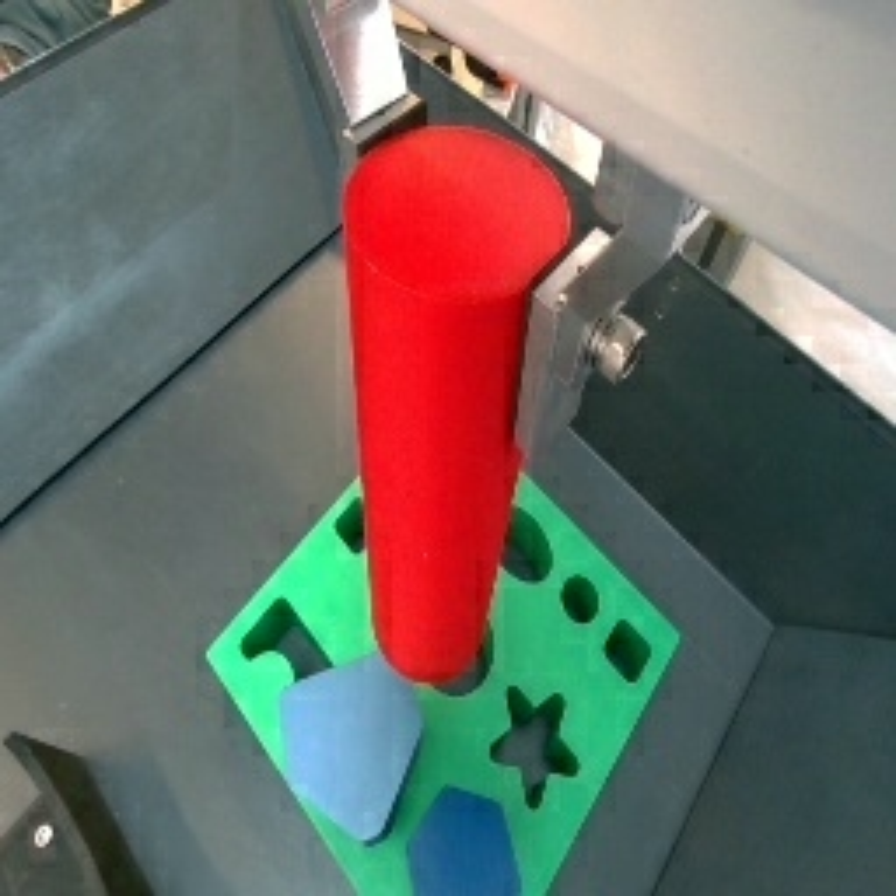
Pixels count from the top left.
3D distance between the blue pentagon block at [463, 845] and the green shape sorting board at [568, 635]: 165 mm
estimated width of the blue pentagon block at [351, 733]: 59 mm
